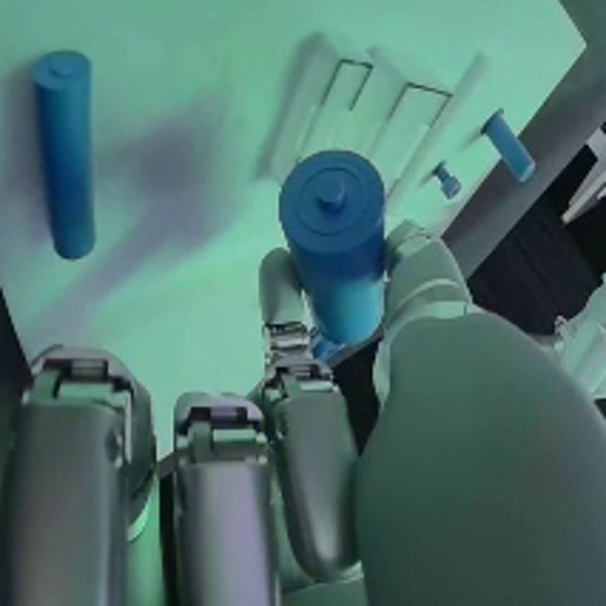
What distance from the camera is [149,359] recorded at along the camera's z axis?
211 mm

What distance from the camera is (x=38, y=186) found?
0.100 metres

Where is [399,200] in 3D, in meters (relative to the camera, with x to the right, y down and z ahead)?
(0.062, -0.054, 0.242)

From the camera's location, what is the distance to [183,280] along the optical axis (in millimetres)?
181

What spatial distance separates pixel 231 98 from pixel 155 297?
0.086 m

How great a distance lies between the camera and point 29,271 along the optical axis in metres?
0.118

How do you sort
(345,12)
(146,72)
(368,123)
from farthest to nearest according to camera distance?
(368,123)
(345,12)
(146,72)

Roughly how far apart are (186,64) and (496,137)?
214mm

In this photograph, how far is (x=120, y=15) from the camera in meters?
0.084

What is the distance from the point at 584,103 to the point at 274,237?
16.83 inches

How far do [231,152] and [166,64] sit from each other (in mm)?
44

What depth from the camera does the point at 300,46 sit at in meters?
0.124

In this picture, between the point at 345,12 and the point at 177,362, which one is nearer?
the point at 345,12

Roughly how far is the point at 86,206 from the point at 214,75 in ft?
0.162

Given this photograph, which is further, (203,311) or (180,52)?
(203,311)

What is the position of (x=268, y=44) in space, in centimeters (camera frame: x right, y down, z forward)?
(-1.3, -6.7, 11.6)

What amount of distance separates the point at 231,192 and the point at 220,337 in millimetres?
108

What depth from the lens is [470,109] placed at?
21.3 centimetres

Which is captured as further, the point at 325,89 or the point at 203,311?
the point at 203,311

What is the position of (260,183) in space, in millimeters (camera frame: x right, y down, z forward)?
(-19, -42, 166)

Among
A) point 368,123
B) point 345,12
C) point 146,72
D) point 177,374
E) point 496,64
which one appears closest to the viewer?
point 146,72

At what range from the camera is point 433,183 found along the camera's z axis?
263mm

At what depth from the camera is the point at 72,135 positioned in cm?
8.4
